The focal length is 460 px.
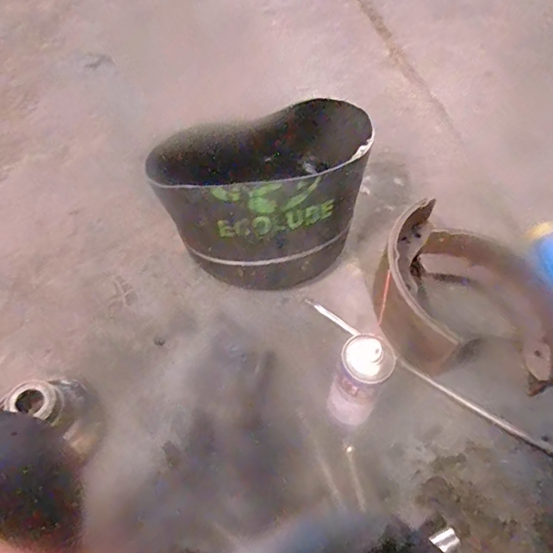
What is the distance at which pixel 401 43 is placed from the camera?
1278 millimetres

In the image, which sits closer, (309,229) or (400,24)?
(309,229)

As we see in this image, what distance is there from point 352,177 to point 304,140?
0.427 feet

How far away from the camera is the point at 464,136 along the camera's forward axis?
1049mm

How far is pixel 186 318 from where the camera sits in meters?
0.783

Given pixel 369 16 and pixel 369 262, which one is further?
pixel 369 16

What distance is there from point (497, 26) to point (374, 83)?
1.752 ft

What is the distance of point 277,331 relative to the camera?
2.505 feet

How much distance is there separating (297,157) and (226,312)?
29.2 centimetres

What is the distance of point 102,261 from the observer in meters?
0.847

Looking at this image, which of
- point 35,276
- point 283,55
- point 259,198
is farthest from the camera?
point 283,55

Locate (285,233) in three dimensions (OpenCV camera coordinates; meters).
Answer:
(0.013, -0.066, 0.711)

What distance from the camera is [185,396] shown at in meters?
0.711

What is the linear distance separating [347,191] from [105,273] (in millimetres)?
459

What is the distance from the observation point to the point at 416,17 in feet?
4.460

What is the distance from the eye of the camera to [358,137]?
747mm

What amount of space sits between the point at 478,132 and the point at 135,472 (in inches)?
39.15

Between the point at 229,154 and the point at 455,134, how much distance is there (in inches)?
22.91

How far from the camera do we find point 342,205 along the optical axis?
725mm

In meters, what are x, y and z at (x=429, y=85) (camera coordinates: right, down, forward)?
(0.392, -0.491, 1.170)

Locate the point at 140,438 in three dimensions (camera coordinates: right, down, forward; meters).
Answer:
(-0.198, 0.236, 0.668)

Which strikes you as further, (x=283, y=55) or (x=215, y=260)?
(x=283, y=55)

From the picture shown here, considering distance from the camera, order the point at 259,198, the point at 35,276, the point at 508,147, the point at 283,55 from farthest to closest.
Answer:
the point at 283,55 > the point at 508,147 > the point at 35,276 > the point at 259,198
